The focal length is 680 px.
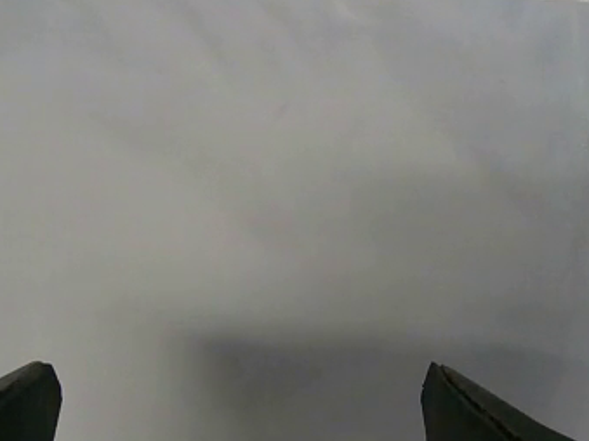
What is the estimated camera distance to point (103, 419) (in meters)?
0.217

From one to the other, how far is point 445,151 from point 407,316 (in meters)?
0.047

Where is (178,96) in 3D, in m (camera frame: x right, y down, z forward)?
(-0.033, -0.035, 0.199)

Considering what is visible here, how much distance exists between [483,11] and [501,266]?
66 mm

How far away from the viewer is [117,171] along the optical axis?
0.206 metres

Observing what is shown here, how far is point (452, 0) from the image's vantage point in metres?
0.183

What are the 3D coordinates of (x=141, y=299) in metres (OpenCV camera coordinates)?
(-0.048, 0.025, 0.209)

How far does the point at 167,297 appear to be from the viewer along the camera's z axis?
207mm

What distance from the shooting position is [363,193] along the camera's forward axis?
7.58 inches

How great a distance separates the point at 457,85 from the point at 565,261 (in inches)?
2.15

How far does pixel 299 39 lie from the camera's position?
0.191m

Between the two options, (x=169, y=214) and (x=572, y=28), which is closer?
(x=572, y=28)

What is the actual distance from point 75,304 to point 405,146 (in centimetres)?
11.3

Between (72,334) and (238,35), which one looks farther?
(72,334)

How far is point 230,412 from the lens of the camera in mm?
208

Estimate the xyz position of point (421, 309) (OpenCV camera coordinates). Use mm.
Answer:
(36, 26, 193)

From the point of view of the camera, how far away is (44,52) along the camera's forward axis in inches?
8.09

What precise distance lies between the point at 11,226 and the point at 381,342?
122 millimetres

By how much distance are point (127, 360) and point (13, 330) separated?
0.136 ft

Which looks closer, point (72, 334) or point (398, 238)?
point (398, 238)

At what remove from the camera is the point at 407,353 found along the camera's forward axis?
0.195 metres
